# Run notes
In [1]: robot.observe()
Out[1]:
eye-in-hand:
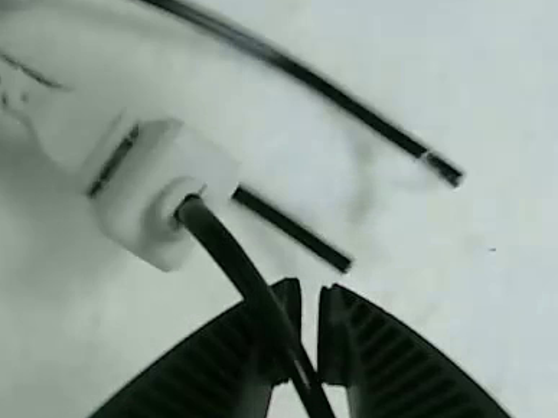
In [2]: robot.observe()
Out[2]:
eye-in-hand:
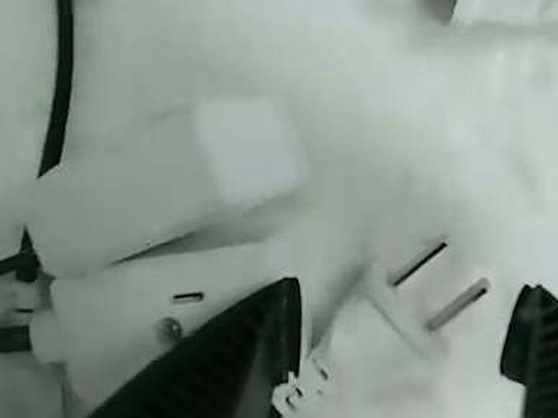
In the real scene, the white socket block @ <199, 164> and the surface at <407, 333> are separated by 6.3 centimetres, point to point.
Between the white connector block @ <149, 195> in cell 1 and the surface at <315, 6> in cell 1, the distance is 8.9 centimetres.
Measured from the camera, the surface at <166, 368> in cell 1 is 10.7 centimetres away.
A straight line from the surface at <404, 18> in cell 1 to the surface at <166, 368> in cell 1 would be 14.9 centimetres long.
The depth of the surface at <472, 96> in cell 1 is 21.4 centimetres.
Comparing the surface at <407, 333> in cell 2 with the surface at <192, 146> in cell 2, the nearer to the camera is the surface at <192, 146> in cell 2.
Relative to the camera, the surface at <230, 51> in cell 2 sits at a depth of 15.1 centimetres.
